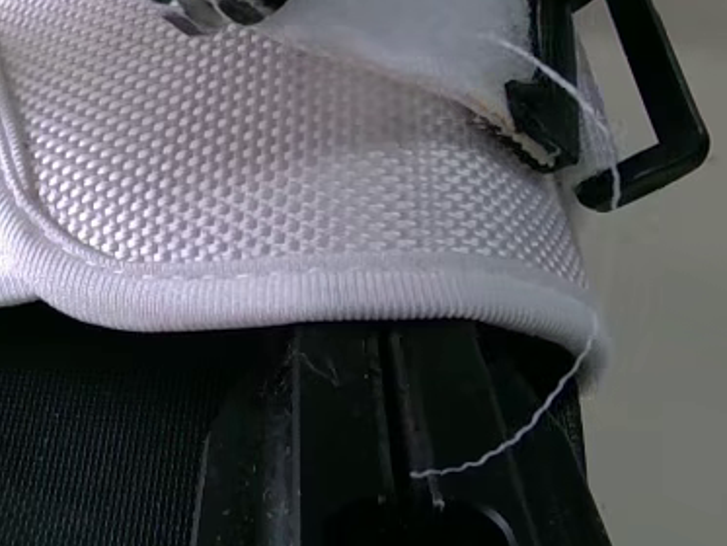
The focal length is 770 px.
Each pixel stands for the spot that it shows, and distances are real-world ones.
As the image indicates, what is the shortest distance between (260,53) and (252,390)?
38 mm

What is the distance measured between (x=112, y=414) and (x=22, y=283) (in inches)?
0.76

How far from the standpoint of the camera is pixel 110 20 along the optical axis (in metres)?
0.09

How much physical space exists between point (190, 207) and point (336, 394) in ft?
0.09

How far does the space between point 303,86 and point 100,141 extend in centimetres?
2.4

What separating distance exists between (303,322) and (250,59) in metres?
0.03

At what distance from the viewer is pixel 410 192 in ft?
0.26

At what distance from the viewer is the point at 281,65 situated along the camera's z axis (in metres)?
0.08

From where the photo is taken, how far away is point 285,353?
0.07m

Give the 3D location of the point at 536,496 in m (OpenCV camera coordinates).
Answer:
(0.014, 0.018, 0.064)

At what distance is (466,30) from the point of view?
0.295 ft

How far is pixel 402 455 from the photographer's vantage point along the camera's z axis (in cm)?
6.4

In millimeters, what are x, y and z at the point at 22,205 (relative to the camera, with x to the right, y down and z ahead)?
(-39, -8, 85)

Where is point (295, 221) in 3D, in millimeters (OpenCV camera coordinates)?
(-7, -5, 78)

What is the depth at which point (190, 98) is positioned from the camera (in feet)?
0.28

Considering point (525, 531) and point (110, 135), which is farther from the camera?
point (110, 135)

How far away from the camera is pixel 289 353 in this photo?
0.237ft

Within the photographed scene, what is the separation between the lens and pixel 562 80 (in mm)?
97

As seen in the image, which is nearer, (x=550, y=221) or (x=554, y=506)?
(x=554, y=506)
